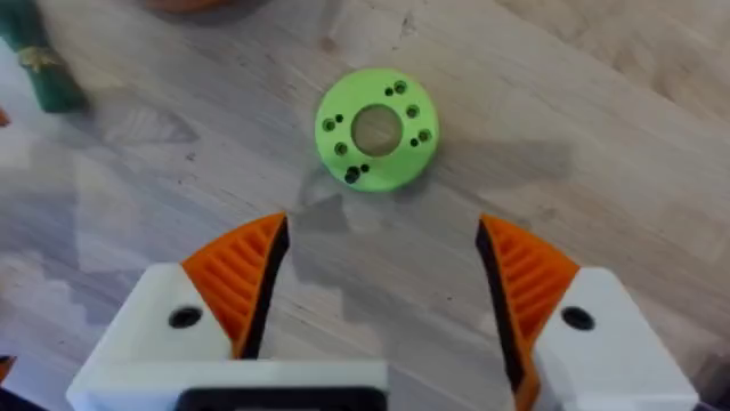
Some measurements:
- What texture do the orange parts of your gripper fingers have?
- Raised parallel ridges
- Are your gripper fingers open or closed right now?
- My gripper fingers are open, with a wide gap between them.
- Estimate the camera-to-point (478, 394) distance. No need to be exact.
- 33 centimeters
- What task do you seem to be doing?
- Reaching to pick up a green ring-shaped part
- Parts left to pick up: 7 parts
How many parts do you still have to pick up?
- 7 parts
